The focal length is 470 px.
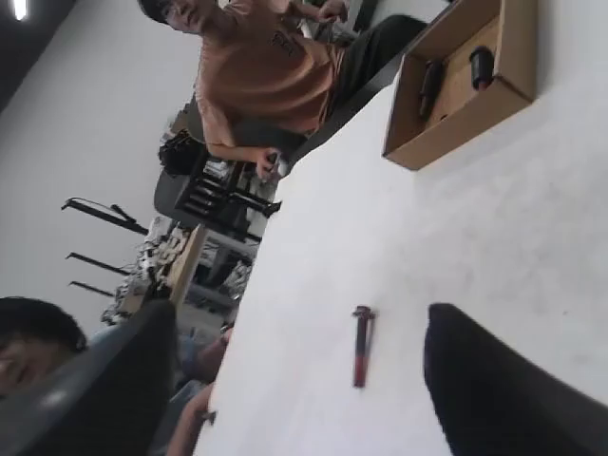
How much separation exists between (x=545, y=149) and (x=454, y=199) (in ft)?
0.28

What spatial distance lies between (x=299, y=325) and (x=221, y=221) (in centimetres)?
230.1

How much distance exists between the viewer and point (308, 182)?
30.44 inches

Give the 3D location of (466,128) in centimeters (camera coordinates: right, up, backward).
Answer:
(13.6, 6.6, -39.3)

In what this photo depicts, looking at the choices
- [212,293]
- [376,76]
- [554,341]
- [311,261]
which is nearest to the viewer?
[554,341]

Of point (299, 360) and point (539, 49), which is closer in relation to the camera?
point (539, 49)

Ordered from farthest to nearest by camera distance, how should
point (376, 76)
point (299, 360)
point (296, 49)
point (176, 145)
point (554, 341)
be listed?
1. point (176, 145)
2. point (296, 49)
3. point (376, 76)
4. point (299, 360)
5. point (554, 341)

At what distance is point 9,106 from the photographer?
4562 mm

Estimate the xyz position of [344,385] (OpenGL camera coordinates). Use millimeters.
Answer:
(35, -160, -420)

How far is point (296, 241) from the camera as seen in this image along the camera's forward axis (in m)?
0.70

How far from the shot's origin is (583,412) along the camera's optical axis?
0.07 metres

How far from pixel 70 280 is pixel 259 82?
12.821 feet

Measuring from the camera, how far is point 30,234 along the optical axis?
177.77 inches

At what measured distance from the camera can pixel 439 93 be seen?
495mm

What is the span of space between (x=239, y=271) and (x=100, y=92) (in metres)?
2.78

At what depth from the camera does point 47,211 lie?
4.59 metres

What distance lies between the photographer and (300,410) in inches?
18.49

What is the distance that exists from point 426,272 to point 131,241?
4771mm

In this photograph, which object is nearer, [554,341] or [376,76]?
[554,341]

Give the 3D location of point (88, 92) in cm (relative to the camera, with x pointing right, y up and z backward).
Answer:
(-222.5, 117.7, -480.9)

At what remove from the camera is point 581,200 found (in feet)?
0.90

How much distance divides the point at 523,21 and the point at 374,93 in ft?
0.98

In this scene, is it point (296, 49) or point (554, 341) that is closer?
point (554, 341)
